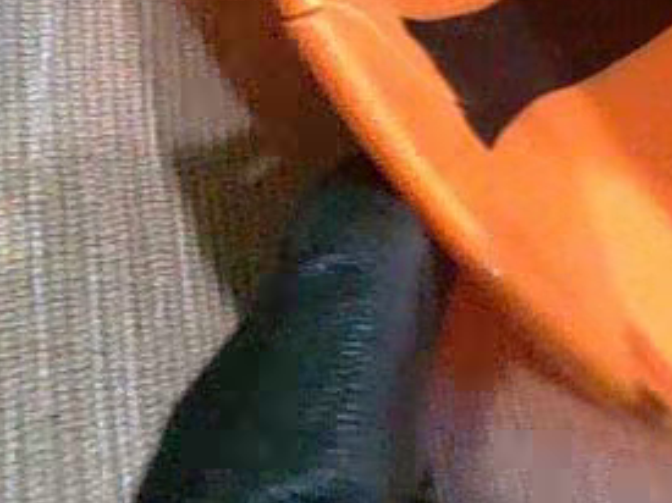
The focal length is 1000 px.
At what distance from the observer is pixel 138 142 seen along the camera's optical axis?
0.325 ft

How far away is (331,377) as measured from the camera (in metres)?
0.070

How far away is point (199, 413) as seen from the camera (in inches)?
2.82

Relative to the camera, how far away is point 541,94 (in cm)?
12.8

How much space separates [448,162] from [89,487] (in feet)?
0.134

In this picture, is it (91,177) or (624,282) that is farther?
(624,282)

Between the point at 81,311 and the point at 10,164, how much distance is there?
0.57 inches

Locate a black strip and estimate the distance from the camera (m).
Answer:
(543, 18), 0.136 m

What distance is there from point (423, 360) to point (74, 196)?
37 millimetres

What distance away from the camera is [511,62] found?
0.127m

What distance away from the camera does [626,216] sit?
0.417ft

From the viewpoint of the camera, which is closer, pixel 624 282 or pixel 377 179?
pixel 377 179

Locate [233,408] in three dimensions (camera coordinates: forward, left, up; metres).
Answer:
(0.069, 0.006, -0.010)

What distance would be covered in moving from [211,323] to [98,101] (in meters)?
0.024

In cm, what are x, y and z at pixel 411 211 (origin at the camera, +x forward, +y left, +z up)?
(8.8, -0.7, 0.4)

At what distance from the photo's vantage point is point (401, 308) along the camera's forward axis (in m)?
0.077

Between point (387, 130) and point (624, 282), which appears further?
point (624, 282)

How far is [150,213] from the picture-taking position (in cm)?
9.8
